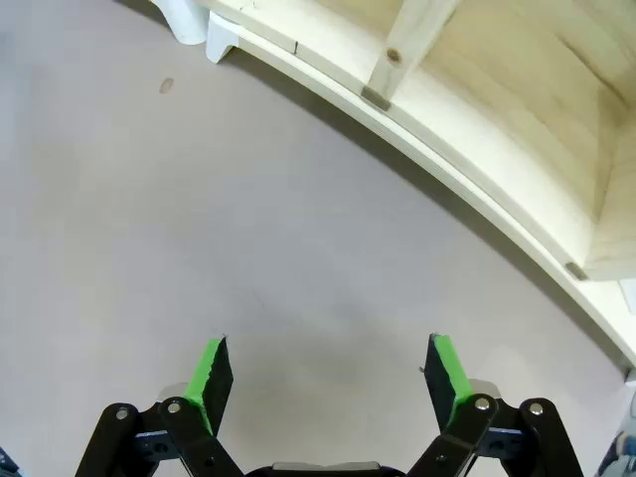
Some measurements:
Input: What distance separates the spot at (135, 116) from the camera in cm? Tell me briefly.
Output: It's roughly 25.6cm from the lens.
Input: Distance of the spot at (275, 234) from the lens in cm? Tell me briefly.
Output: Depth: 25.5cm.
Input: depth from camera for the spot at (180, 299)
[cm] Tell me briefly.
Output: Looks like 23.9cm.
